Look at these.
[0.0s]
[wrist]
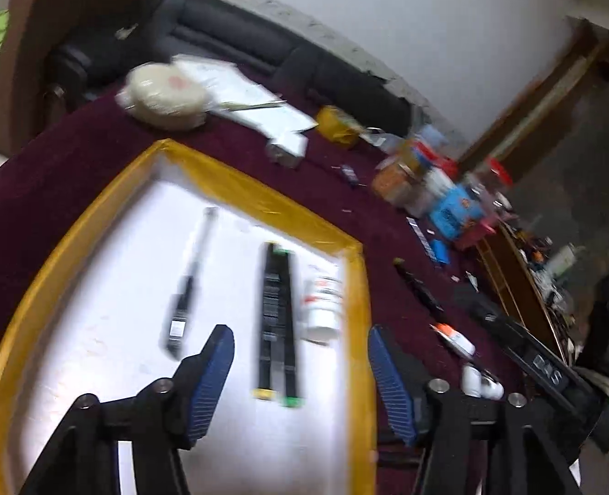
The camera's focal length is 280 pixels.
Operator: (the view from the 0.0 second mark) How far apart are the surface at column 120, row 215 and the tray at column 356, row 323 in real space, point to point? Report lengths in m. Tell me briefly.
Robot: It comes to 0.225 meters.
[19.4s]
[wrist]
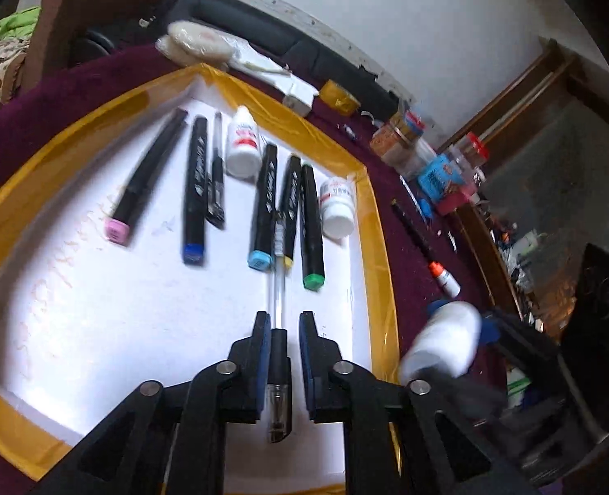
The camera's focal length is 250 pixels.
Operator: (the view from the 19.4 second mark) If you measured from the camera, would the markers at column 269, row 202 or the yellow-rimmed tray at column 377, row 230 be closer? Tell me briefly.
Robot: Pretty sure it's the markers.
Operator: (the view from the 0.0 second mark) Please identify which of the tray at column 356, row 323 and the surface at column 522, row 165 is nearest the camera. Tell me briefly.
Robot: The tray at column 356, row 323 is closer.
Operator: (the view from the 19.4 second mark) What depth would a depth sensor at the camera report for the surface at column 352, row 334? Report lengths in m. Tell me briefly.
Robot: About 0.187 meters.
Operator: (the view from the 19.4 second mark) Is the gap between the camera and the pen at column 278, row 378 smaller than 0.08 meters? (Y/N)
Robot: N
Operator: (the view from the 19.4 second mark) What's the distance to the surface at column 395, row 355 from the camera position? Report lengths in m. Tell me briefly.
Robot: It's 0.147 meters away.
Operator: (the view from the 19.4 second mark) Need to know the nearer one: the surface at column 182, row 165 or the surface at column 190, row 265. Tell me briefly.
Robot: Going with the surface at column 190, row 265.
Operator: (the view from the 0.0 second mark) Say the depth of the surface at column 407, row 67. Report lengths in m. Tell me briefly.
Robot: Looks like 1.415 meters.
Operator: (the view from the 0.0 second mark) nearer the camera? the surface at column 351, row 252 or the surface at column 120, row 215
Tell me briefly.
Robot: the surface at column 120, row 215
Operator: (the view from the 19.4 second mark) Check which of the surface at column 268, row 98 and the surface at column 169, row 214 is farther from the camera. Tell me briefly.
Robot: I think the surface at column 268, row 98.
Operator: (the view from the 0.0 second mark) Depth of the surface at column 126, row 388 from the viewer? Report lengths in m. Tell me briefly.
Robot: That's 0.132 meters.
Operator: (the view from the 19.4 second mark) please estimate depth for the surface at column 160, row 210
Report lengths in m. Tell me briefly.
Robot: Roughly 0.136 meters from the viewpoint.
